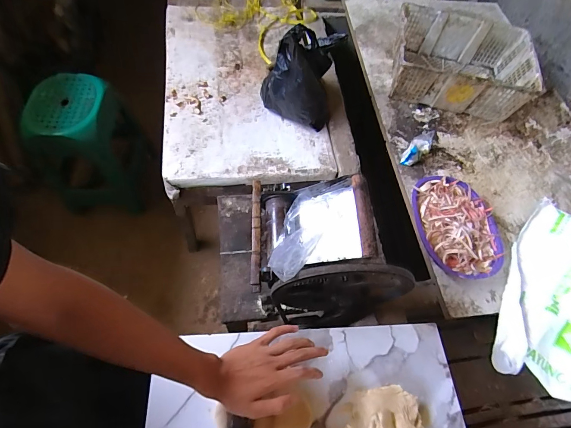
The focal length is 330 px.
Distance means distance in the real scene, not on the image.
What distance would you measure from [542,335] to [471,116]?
786mm

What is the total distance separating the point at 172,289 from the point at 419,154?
45.42 inches

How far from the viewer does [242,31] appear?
4.560 feet

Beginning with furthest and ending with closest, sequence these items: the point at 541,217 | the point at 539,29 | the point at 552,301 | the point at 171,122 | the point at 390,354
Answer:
the point at 539,29, the point at 171,122, the point at 541,217, the point at 552,301, the point at 390,354

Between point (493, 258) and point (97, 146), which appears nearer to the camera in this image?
point (493, 258)

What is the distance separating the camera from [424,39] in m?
1.32

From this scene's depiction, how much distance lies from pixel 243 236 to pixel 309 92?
1.623 ft

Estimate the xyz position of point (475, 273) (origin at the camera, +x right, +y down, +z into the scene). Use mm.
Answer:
(485, 153, 838)

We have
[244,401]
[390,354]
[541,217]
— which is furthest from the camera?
[541,217]

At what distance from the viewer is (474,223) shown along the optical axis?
87.7cm

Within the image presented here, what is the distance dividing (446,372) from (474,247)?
399 millimetres

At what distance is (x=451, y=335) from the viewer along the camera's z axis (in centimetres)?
101.7

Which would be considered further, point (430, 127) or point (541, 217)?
point (430, 127)

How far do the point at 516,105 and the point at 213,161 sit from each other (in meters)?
1.05

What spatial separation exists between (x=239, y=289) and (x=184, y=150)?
495mm

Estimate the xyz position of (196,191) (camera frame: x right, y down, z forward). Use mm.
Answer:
(-279, -70, 1027)

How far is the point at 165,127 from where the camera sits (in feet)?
3.54

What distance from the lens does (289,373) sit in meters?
0.46

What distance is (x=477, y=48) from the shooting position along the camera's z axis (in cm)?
133.6

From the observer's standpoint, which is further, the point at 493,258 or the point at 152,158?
the point at 152,158

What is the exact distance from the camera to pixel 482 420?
885 mm

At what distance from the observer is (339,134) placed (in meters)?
1.14

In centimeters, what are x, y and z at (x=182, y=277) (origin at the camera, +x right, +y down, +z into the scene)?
(-45.5, 28.0, 145.2)
